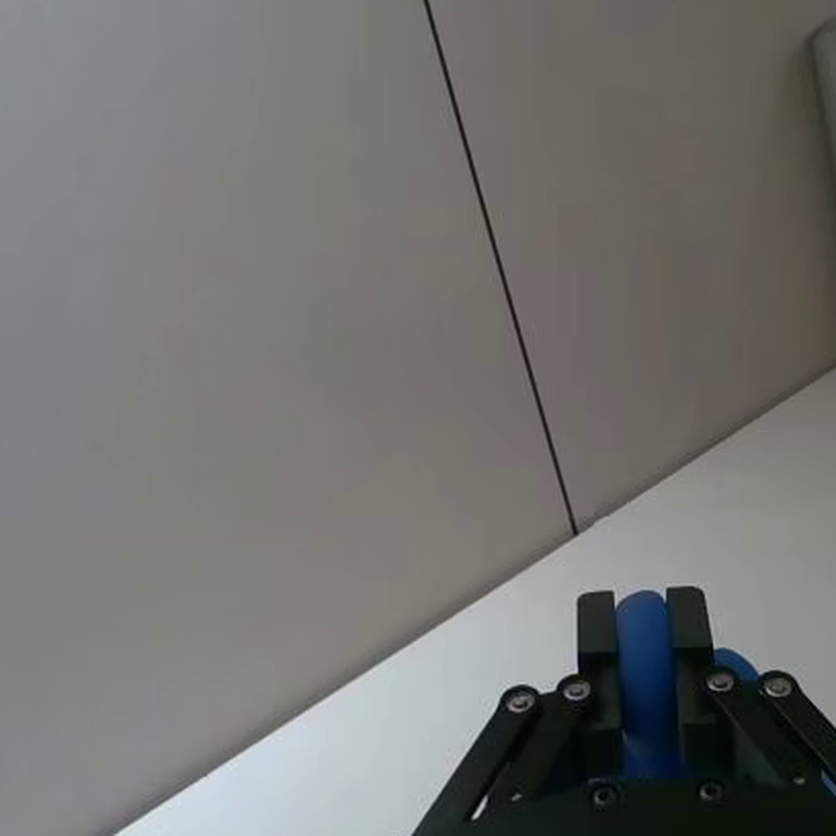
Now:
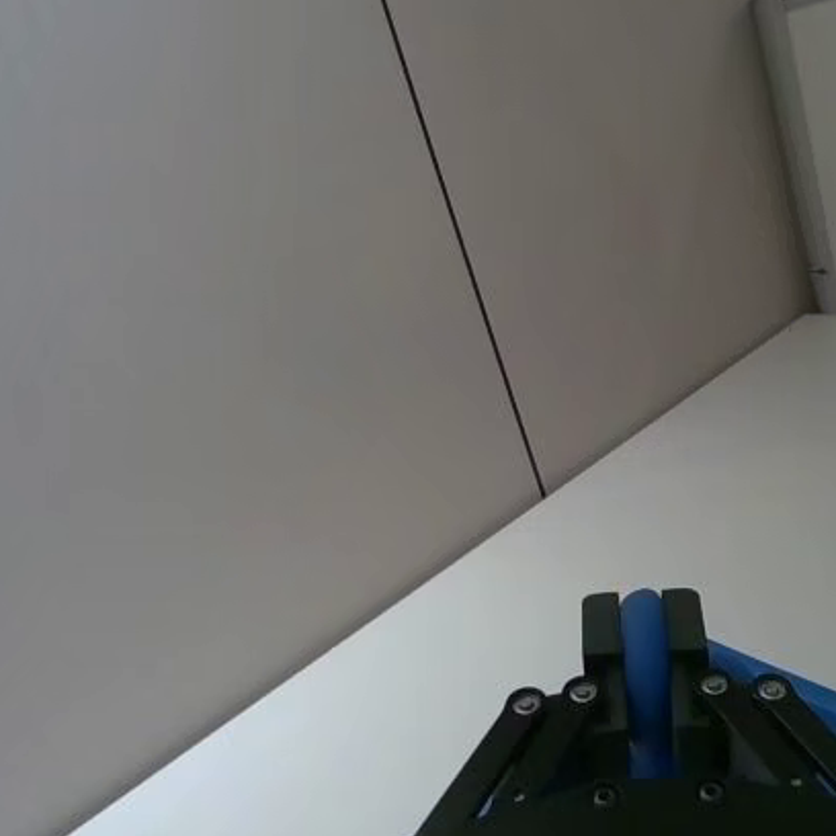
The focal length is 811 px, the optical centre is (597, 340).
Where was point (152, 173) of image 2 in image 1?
[200, 199]
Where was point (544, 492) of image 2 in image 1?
[575, 529]
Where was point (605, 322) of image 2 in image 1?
[646, 358]
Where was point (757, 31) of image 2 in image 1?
[814, 67]
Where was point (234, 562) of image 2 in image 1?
[260, 587]
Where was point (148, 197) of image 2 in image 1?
[195, 223]
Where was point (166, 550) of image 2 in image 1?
[194, 572]
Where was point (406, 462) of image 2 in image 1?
[437, 493]
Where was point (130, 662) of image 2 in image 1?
[152, 683]
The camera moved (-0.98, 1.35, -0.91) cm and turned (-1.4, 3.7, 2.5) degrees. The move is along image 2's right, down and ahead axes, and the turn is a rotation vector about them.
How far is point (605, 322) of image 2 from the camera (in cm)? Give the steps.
In image 1: (646, 358)
Lens distortion: small
With the camera's turn undone = (646, 358) rotated by (1.4, -3.7, -2.5) degrees = (594, 337)
Disparity in y = 337 - 322 = 15 px
Pixels from centre = 337 - 340 = -3 px
Depth = (focal length * move down - pixels from centre * move ahead) / disparity = (811 * 1.35 - (-3) * (-0.91)) / 15 = (1094.85 - 2.73) / 15 = 1092.12 / 15 = 72.8 cm
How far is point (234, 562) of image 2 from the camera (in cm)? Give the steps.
In image 1: (260, 587)
Lens distortion: small
With the camera's turn undone = (260, 587) rotated by (1.4, -3.7, -2.5) degrees = (211, 588)
Disparity in y = 588 - 562 = 26 px
Pixels from centre = 588 - 340 = 248 px
Depth = (focal length * move down - pixels from centre * move ahead) / disparity = (811 * 1.35 - 248 * (-0.91)) / 26 = (1094.85 - (-225.68)) / 26 = 1320.53 / 26 = 50.8 cm
